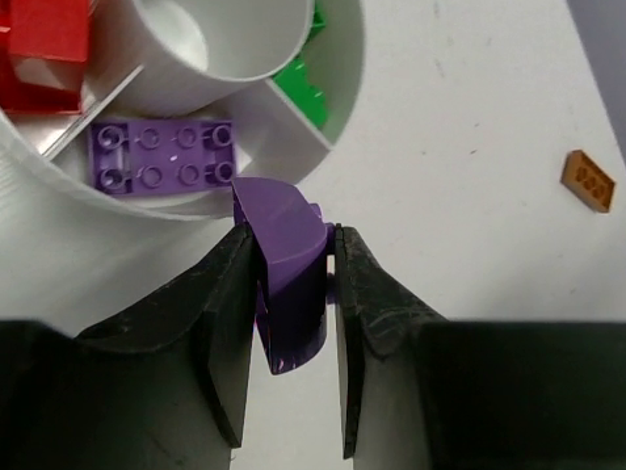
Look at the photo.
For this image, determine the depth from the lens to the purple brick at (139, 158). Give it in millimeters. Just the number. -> 208
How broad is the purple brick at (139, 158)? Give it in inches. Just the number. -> 1.2
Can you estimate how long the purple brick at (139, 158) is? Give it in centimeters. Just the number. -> 5.8
